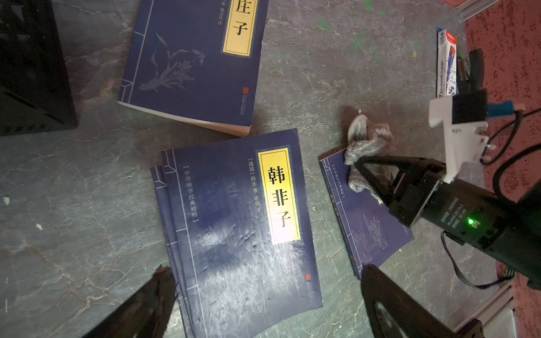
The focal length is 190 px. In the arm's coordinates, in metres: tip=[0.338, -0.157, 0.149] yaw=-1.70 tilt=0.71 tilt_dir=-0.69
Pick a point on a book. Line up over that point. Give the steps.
Book: at (192, 69)
Where the gripper would land: (229, 237)
Error right in the picture ≈ -0.036 m
Error up in the picture ≈ 0.162 m
Picture right, in the arm's axes = (cos(yaw), sin(yaw)) = (cos(-1.70), sin(-1.70)) = (-0.129, -0.992)
Picture up, in the arm's axes = (-sin(yaw), cos(yaw)) = (0.992, -0.129)
Move = error right × picture right + error up × picture up = -0.036 × (-0.129, -0.992) + 0.162 × (0.992, -0.129) = (0.165, 0.015) m
Goal = tip + move = (0.338, -0.157) + (0.165, 0.015) = (0.503, -0.142) m
Length of the move = √(0.165² + 0.015²) = 0.166 m
Lined up already (within 0.02 m)? 0.166 ≥ 0.02, so no
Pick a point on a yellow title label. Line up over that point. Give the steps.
Yellow title label: at (241, 21)
Where the gripper would land: (229, 237)
Error right in the picture ≈ 0.014 m
Error up in the picture ≈ 0.225 m
Picture right, in the arm's axes = (cos(yaw), sin(yaw)) = (cos(-1.70), sin(-1.70)) = (-0.129, -0.992)
Picture up, in the arm's axes = (-sin(yaw), cos(yaw)) = (0.992, -0.129)
Move = error right × picture right + error up × picture up = 0.014 × (-0.129, -0.992) + 0.225 × (0.992, -0.129) = (0.221, -0.043) m
Goal = tip + move = (0.338, -0.157) + (0.221, -0.043) = (0.559, -0.200) m
Length of the move = √(0.221² + (-0.043)²) = 0.225 m
Lined up already (within 0.02 m)? 0.225 ≥ 0.02, so no
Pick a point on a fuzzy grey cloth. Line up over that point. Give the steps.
Fuzzy grey cloth: at (370, 140)
Where the gripper would land: (229, 237)
Error right in the picture ≈ 0.202 m
Error up in the picture ≈ 0.107 m
Picture right, in the arm's axes = (cos(yaw), sin(yaw)) = (cos(-1.70), sin(-1.70)) = (-0.129, -0.992)
Picture up, in the arm's axes = (-sin(yaw), cos(yaw)) = (0.992, -0.129)
Move = error right × picture right + error up × picture up = 0.202 × (-0.129, -0.992) + 0.107 × (0.992, -0.129) = (0.080, -0.214) m
Goal = tip + move = (0.338, -0.157) + (0.080, -0.214) = (0.418, -0.371) m
Length of the move = √(0.080² + (-0.214)²) = 0.228 m
Lined up already (within 0.02 m)? 0.228 ≥ 0.02, so no
